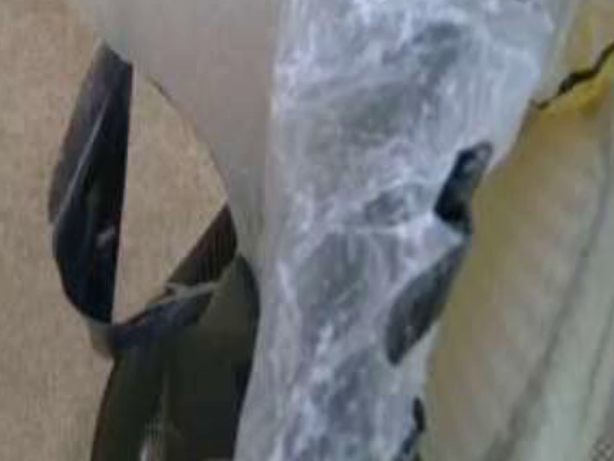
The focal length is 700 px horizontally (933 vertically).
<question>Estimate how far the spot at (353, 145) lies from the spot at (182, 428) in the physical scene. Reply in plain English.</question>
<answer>The spot at (182, 428) and the spot at (353, 145) sit about 6.3 centimeters from each other.</answer>
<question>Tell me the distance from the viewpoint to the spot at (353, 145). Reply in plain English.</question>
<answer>The spot at (353, 145) has a depth from the camera of 8.7 centimeters.</answer>
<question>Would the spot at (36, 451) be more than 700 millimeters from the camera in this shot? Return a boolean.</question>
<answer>false</answer>
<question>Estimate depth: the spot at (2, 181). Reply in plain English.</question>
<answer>The spot at (2, 181) has a depth from the camera of 45.4 centimeters.</answer>
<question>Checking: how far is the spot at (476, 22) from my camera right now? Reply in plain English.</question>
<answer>Relative to the camera, the spot at (476, 22) sits at a depth of 8.9 centimeters.</answer>
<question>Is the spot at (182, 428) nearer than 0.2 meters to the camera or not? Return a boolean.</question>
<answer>true</answer>
